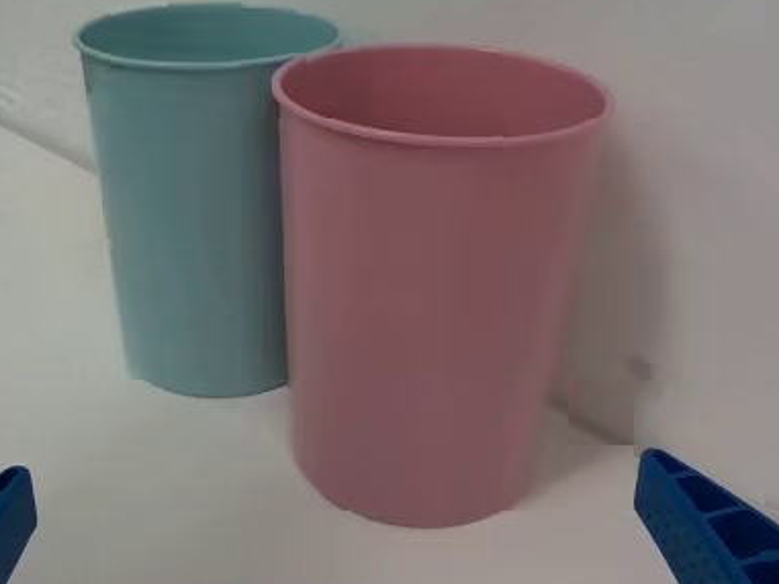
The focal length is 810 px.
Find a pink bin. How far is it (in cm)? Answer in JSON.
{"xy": [432, 237], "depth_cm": 34.2}
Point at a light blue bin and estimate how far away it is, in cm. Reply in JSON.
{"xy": [185, 123], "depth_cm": 42.5}
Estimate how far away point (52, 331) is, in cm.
57.8
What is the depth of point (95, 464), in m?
0.461
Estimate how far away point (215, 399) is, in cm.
51.5
